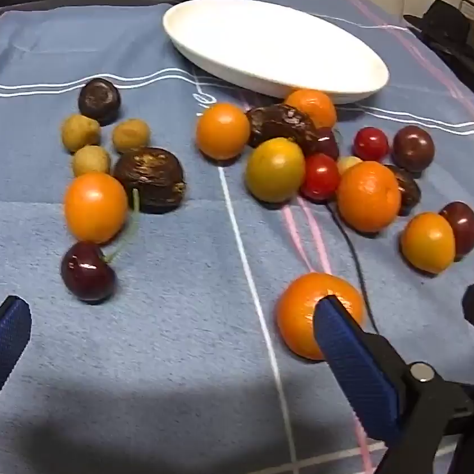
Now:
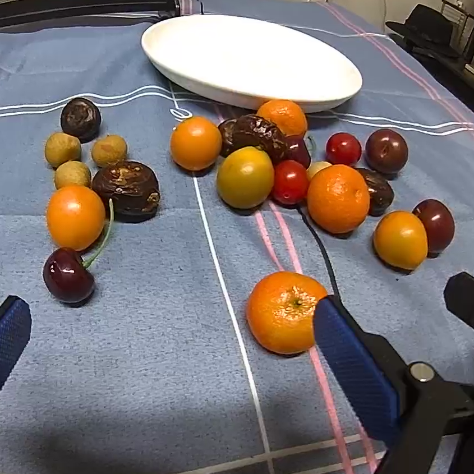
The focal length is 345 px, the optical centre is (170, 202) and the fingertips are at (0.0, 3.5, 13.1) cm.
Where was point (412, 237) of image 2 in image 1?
[440, 240]
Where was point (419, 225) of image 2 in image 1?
[447, 228]
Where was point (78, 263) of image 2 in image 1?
[98, 257]
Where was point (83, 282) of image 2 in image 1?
[104, 278]
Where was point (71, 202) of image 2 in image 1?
[92, 191]
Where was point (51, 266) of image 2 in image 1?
[70, 260]
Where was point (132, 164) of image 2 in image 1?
[157, 151]
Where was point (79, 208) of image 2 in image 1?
[101, 197]
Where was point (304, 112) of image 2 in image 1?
[333, 103]
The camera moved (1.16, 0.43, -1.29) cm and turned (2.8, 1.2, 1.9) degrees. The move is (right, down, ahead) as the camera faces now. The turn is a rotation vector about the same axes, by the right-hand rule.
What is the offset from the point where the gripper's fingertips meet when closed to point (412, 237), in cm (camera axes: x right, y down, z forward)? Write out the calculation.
In image 1: (440, 240)
Lens distortion: too large to triangulate
Depth by eye ≈ 18.0 cm
Right of the camera ≈ 15.4 cm
Down from the camera ≈ 2.2 cm
Offset = (right, down, depth) - fingertips = (15.4, 2.2, 18.0) - (0.0, 3.5, 13.1) = (15.4, -1.3, 4.9) cm
Would the fingertips close on that exact spot? no
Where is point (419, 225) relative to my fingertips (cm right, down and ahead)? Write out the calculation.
In image 1: (447, 228)
Lens distortion: too large to triangulate
Depth by eye ≈ 18.3 cm
Right of the camera ≈ 16.3 cm
Down from the camera ≈ 1.5 cm
Offset = (right, down, depth) - fingertips = (16.3, 1.5, 18.3) - (0.0, 3.5, 13.1) = (16.3, -2.0, 5.2) cm
Would the fingertips close on that exact spot? no
